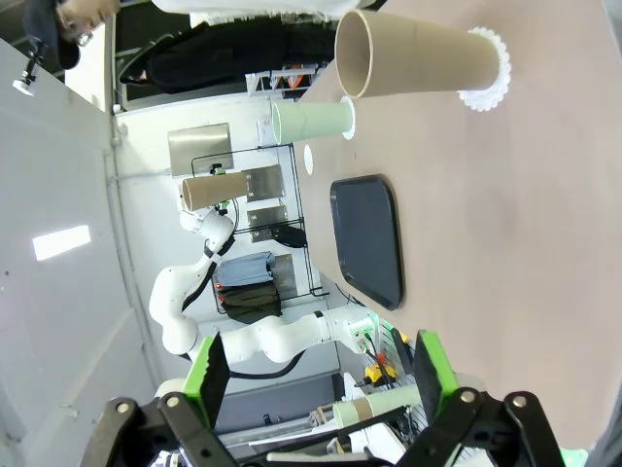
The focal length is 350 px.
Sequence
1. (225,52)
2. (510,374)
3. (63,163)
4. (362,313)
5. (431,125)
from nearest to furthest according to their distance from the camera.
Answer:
(510,374) → (431,125) → (362,313) → (225,52) → (63,163)

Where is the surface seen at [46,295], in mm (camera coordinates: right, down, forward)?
(-2015, 399, 2091)

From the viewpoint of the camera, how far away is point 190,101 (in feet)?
13.81

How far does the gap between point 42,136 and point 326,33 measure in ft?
8.06

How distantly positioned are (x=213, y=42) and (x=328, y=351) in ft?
14.30

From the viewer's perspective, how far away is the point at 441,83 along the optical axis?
30.2cm

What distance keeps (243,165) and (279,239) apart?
1.07m

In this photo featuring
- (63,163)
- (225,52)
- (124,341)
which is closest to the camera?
(225,52)

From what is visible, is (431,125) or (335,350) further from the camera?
(335,350)

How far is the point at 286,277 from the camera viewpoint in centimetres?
474.6

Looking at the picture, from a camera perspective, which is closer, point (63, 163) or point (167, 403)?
point (167, 403)

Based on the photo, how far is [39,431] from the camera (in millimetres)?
1508

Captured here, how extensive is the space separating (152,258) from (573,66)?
4.75 metres

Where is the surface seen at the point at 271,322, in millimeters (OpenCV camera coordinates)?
(-140, 267, 1149)

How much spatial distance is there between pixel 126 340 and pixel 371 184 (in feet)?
13.14

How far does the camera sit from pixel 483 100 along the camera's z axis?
0.34 m

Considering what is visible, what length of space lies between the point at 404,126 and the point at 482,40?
0.772 feet

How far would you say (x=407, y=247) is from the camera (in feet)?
1.94

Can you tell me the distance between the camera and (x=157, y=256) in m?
4.34

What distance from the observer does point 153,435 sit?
0.09 meters

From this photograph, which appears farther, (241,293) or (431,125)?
(241,293)

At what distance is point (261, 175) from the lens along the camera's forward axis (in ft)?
14.68

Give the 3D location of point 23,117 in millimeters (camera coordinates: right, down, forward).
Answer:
(-2163, -933, 1859)
